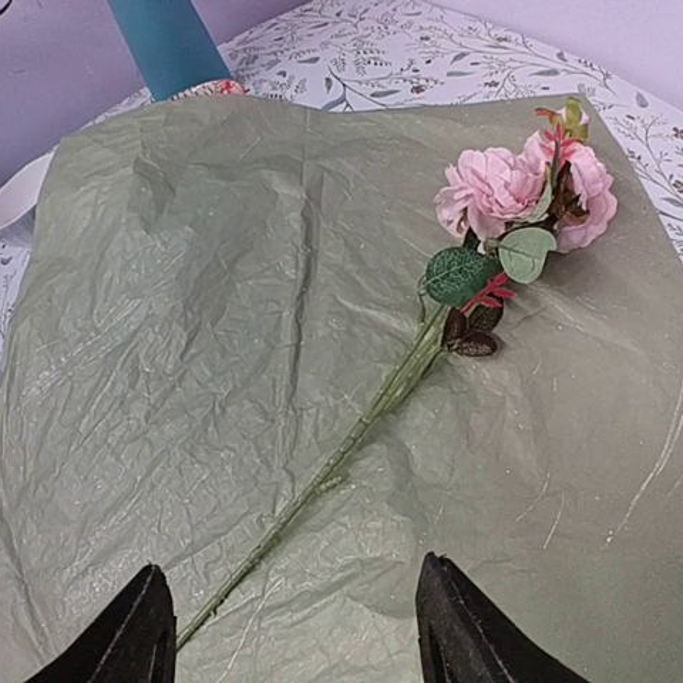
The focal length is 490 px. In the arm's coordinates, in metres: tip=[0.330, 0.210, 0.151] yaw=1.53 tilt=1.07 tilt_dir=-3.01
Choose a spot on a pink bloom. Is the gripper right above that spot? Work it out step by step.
Pink bloom: pixel (589, 177)
Spot straight below the gripper: (380, 607)
Error right in the image ≈ 0.160 m
Error up in the image ≈ 0.202 m
Image right, in the arm's axes = (cos(yaw), sin(yaw)) = (cos(1.53), sin(1.53)) = (0.041, 0.999)
Image up, in the arm's axes = (-sin(yaw), cos(yaw)) = (-0.999, 0.041)
Move = error right × image right + error up × image up = 0.160 × (0.041, 0.999) + 0.202 × (-0.999, 0.041) = (-0.195, 0.168) m
New position = tip + move = (0.330, 0.210) + (-0.195, 0.168) = (0.135, 0.378) m
Distance to move = √((-0.195)² + 0.168²) = 0.257 m
Lined up (within 0.02 m)? 0.257 ≥ 0.02, so no
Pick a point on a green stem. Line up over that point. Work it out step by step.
Green stem: pixel (424, 349)
Spot straight below the gripper: (380, 607)
Error right in the image ≈ 0.038 m
Error up in the image ≈ 0.131 m
Image right, in the arm's axes = (cos(yaw), sin(yaw)) = (cos(1.53), sin(1.53)) = (0.041, 0.999)
Image up, in the arm's axes = (-sin(yaw), cos(yaw)) = (-0.999, 0.041)
Move = error right × image right + error up × image up = 0.038 × (0.041, 0.999) + 0.131 × (-0.999, 0.041) = (-0.129, 0.043) m
New position = tip + move = (0.330, 0.210) + (-0.129, 0.043) = (0.201, 0.253) m
Distance to move = √((-0.129)² + 0.043²) = 0.136 m
Lined up before moving (within 0.02 m)? 0.136 ≥ 0.02, so no
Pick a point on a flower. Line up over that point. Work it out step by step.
Flower: pixel (494, 188)
Spot straight below the gripper: (380, 607)
Error right in the image ≈ 0.095 m
Error up in the image ≈ 0.195 m
Image right, in the arm's axes = (cos(yaw), sin(yaw)) = (cos(1.53), sin(1.53)) = (0.041, 0.999)
Image up, in the arm's axes = (-sin(yaw), cos(yaw)) = (-0.999, 0.041)
Move = error right × image right + error up × image up = 0.095 × (0.041, 0.999) + 0.195 × (-0.999, 0.041) = (-0.191, 0.103) m
New position = tip + move = (0.330, 0.210) + (-0.191, 0.103) = (0.139, 0.313) m
Distance to move = √((-0.191)² + 0.103²) = 0.217 m
Lined up before moving (within 0.02 m)? 0.217 ≥ 0.02, so no
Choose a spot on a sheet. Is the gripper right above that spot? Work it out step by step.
Sheet: pixel (216, 306)
Spot straight below the gripper: (380, 607)
Error right in the image ≈ -0.092 m
Error up in the image ≈ 0.195 m
Image right, in the arm's axes = (cos(yaw), sin(yaw)) = (cos(1.53), sin(1.53)) = (0.041, 0.999)
Image up, in the arm's axes = (-sin(yaw), cos(yaw)) = (-0.999, 0.041)
Move = error right × image right + error up × image up = -0.092 × (0.041, 0.999) + 0.195 × (-0.999, 0.041) = (-0.199, -0.084) m
New position = tip + move = (0.330, 0.210) + (-0.199, -0.084) = (0.131, 0.126) m
Distance to move = √((-0.199)² + (-0.084)²) = 0.216 m
Lined up (within 0.02 m)? 0.216 ≥ 0.02, so no
